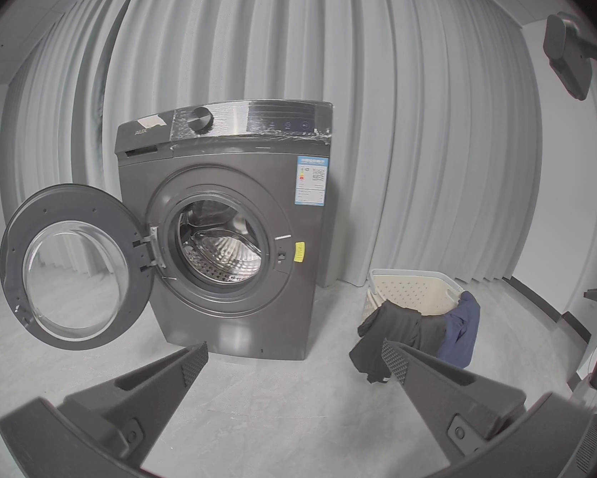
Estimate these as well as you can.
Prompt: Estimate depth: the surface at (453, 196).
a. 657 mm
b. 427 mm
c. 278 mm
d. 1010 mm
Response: d

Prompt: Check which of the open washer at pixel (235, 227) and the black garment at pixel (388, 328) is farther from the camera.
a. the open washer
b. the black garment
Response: a

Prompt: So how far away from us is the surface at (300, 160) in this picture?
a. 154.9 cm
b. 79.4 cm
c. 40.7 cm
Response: c

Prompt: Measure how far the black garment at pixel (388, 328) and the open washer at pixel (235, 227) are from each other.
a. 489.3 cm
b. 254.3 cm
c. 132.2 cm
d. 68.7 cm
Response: d

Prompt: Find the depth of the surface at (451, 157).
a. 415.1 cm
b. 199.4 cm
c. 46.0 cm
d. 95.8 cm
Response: d

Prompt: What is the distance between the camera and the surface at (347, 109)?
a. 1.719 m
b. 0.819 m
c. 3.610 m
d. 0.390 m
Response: b

